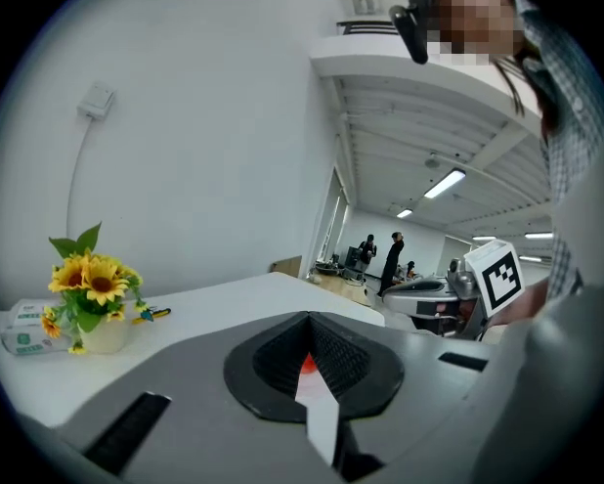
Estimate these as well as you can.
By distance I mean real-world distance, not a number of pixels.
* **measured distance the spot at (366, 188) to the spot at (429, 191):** 184 cm
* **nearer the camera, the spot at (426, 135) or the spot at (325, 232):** the spot at (426, 135)
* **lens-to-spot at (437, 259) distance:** 379 cm
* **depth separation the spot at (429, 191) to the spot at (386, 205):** 225 cm
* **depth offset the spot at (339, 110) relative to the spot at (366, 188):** -246 cm
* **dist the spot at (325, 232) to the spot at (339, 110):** 245 cm
